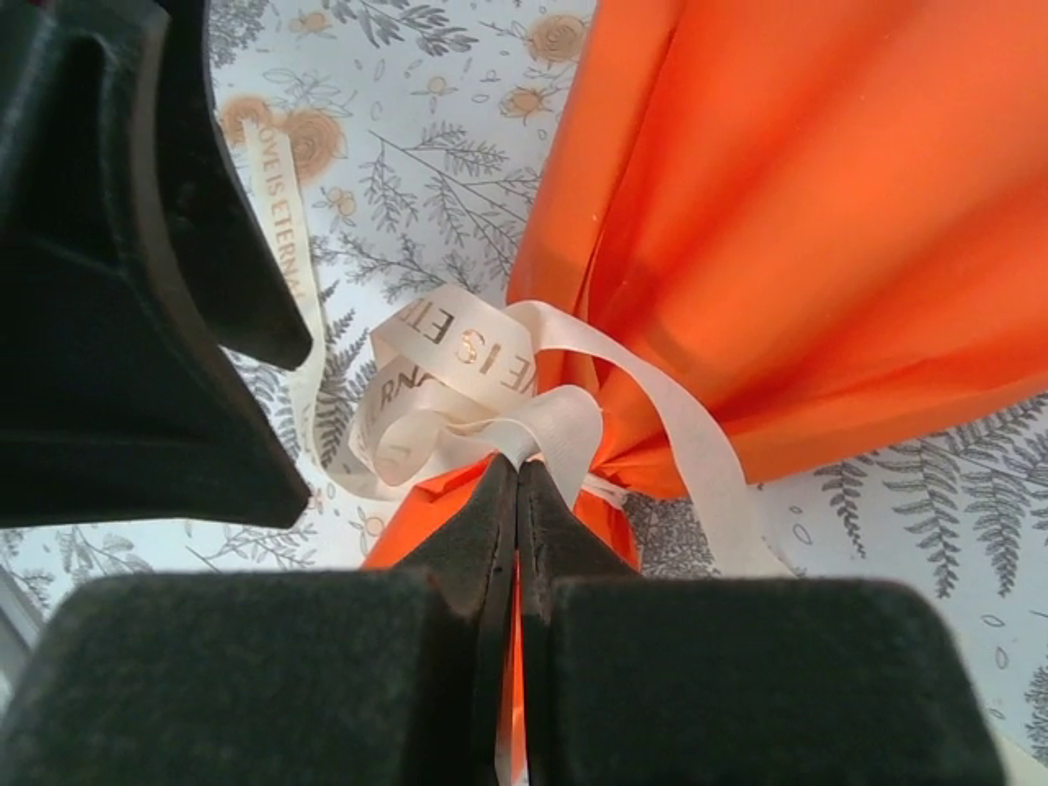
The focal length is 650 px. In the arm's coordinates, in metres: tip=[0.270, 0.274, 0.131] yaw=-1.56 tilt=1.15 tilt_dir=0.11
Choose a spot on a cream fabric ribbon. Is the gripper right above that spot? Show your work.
Cream fabric ribbon: at (467, 364)
Where the gripper would land: (585, 515)
Gap right in the image ≈ -0.018 m
Gap up in the image ≈ 0.031 m
Image right, in the arm's axes = (cos(yaw), sin(yaw)) = (cos(-1.56), sin(-1.56)) = (0.011, -1.000)
Image up, in the arm's axes = (-sin(yaw), cos(yaw)) = (1.000, 0.011)
Move = gap right · image right + gap up · image up = -0.018 · (0.011, -1.000) + 0.031 · (1.000, 0.011) = (0.031, 0.018) m
New position = tip + move = (0.270, 0.274) + (0.031, 0.018) = (0.301, 0.292) m
Length of the move = √(0.031² + 0.018²) = 0.036 m
Lined up (within 0.02 m)? 0.036 ≥ 0.02, so no
